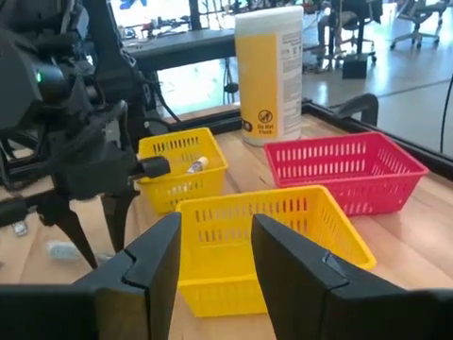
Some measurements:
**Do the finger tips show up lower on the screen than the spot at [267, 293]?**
no

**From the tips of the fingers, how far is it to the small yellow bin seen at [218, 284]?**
133 millimetres

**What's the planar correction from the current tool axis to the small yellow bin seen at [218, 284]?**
8 millimetres right, 101 millimetres down

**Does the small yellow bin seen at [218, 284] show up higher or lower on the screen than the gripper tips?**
lower

